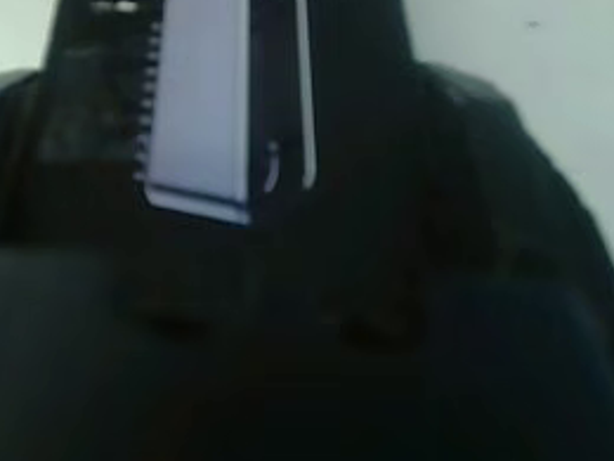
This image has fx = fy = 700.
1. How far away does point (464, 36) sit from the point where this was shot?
18.3 cm
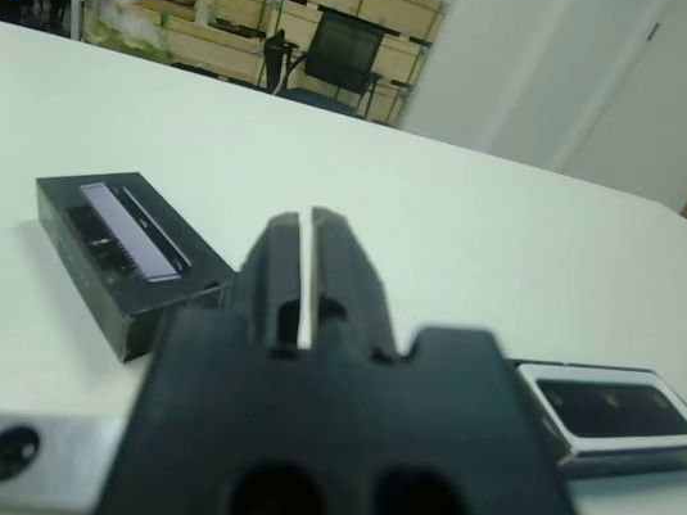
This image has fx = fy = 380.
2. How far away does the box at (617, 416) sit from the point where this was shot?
18.6 cm
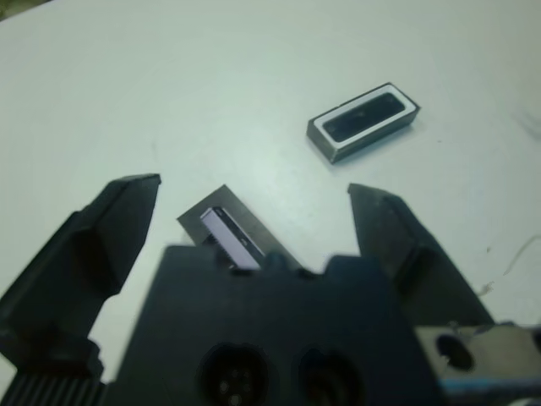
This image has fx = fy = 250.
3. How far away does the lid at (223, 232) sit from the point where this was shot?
20.5 cm
